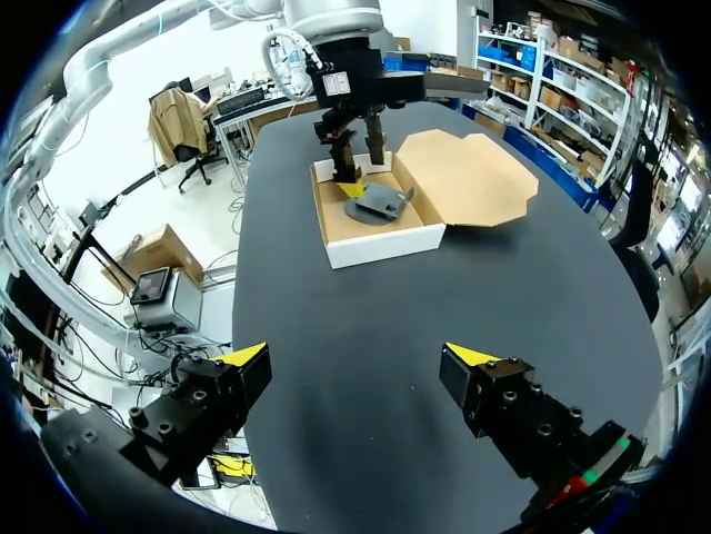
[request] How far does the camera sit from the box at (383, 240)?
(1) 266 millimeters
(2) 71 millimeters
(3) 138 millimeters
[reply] 1
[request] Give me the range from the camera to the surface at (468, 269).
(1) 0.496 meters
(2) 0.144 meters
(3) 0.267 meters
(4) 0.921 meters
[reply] 3
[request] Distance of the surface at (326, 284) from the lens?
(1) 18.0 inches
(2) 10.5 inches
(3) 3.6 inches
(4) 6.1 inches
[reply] 2
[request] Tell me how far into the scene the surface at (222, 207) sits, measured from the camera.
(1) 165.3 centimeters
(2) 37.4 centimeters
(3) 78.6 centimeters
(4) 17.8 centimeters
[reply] 1
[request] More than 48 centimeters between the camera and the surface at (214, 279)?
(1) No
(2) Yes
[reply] 2
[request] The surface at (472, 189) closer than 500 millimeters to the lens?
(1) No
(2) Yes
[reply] 2
